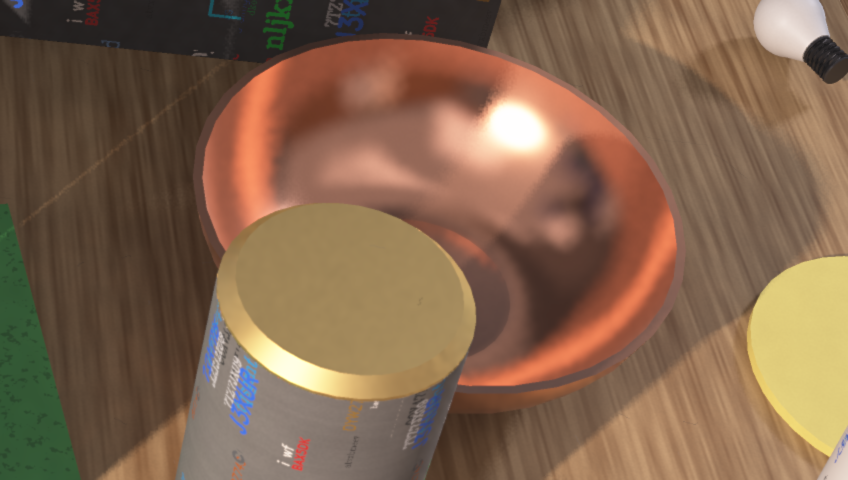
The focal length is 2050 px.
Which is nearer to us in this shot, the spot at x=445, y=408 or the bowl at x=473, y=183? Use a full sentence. Of the bowl at x=473, y=183 and the spot at x=445, y=408, the one nearer the lens is the spot at x=445, y=408.
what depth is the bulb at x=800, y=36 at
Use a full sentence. Relative to the camera, the bulb at x=800, y=36 sits at a depth of 79.8 cm.
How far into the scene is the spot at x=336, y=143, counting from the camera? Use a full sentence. The z-distance from the camera to the spot at x=336, y=143 is 70.3 cm.
